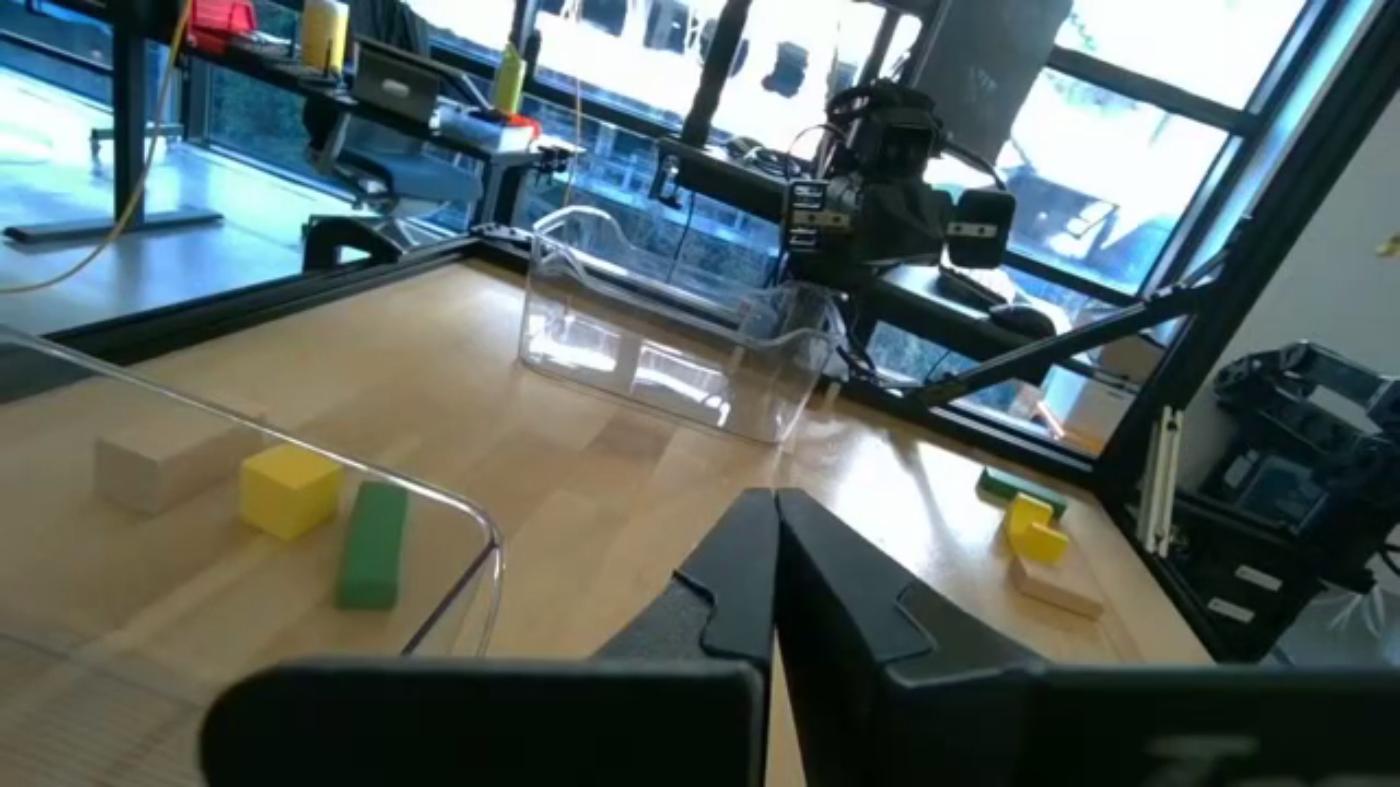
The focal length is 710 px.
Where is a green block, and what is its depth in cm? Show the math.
Pixel: (366, 586)
Edge pixels: (344, 543), (400, 549)
Span in the image = sqrt((400 - 344)**2 + (549 - 543)**2) = 56 px
Real span ~ 2.5 cm
Depth = focal length * real span / span in the image = 710 * 2.5 / 56 = 31.7 cm
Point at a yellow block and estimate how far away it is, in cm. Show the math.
Pixel: (289, 479)
Edge pixels: (290, 444), (290, 538)
Span in the image = 538 - 444 = 94 px
Real span ~ 4.7 cm
Depth = focal length * real span / span in the image = 710 * 4.7 / 94 = 35.5 cm
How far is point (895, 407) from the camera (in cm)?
75.5
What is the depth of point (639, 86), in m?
3.277
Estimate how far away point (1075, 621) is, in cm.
49.8
